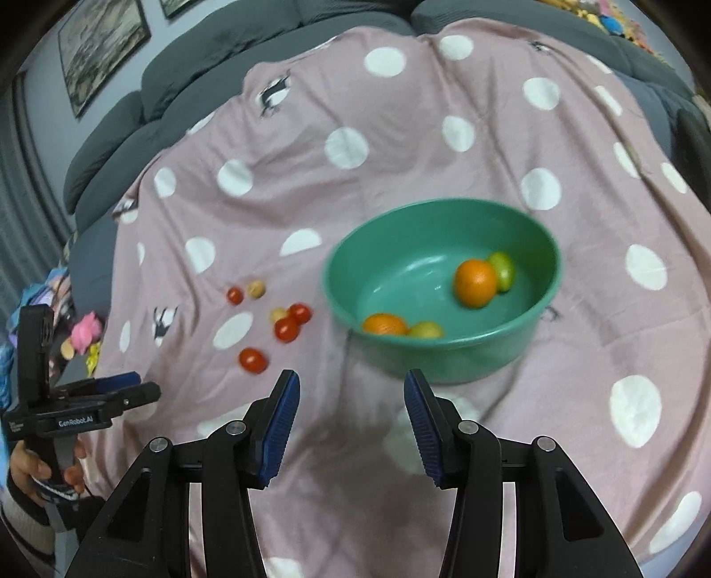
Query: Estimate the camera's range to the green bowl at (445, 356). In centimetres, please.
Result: Approximately 15.8 centimeters
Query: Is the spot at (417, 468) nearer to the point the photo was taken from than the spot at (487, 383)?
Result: Yes
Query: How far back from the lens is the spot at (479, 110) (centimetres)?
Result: Approximately 34.6 centimeters
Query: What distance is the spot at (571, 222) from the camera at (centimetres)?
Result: Approximately 27.3 centimeters
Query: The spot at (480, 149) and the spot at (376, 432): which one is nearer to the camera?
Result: The spot at (376, 432)
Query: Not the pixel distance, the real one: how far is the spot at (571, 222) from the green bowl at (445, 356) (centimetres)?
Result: Approximately 30.2 centimeters
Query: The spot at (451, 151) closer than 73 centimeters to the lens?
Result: Yes
